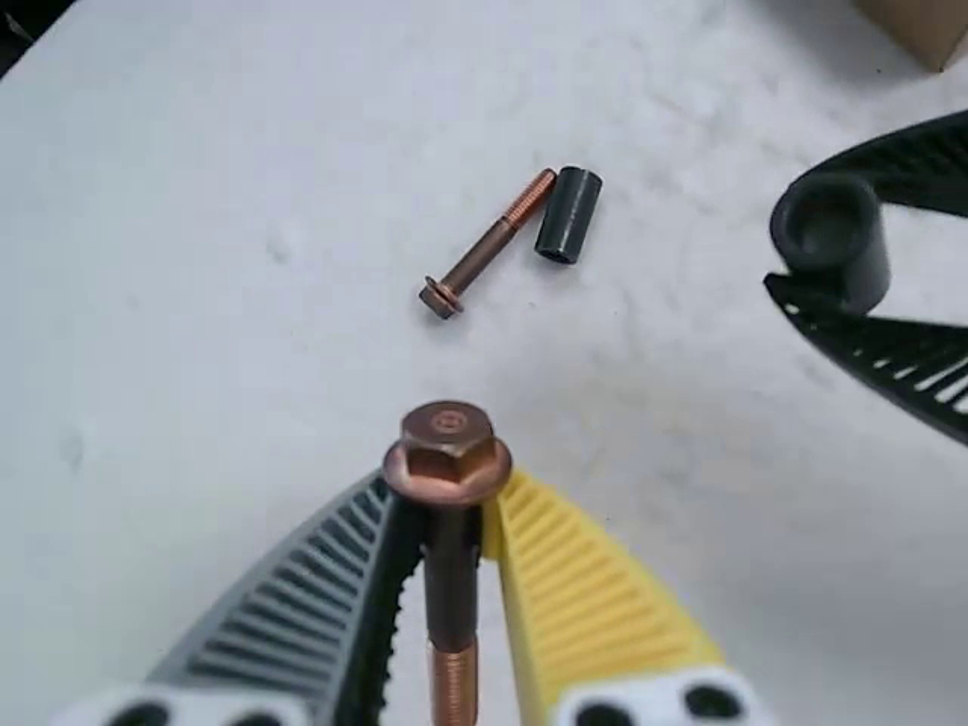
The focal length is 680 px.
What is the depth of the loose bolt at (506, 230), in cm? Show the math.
True size ≈ 7.1 cm
Endpoints: (430, 307), (555, 182)
Size in the image = sqrt((555 - 430)^2 + (307 - 182)^2) = 177 px
Depth = focal length * true size / size in the image = 680 * 7.1 / 177 = 27.3 cm
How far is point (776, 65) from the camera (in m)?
0.253
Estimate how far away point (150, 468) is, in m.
0.325
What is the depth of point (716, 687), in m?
0.076
